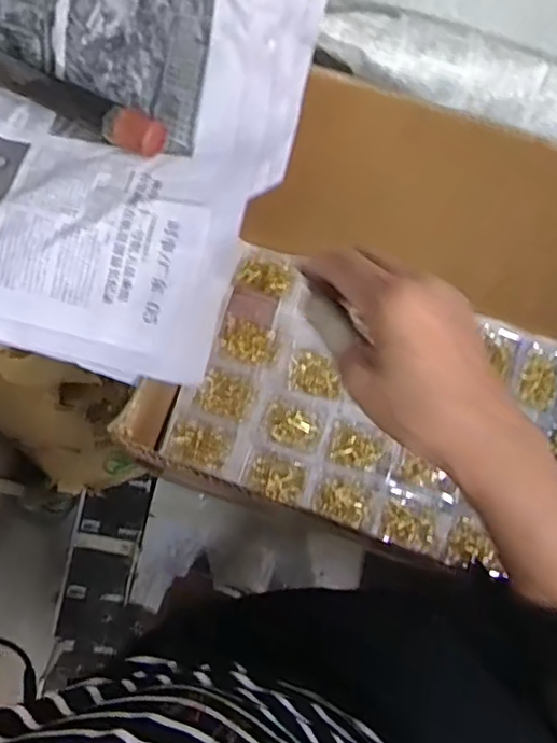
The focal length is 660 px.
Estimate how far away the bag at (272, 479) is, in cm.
77.0
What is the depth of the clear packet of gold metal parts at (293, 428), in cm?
78.7
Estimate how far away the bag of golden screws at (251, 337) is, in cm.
80.5
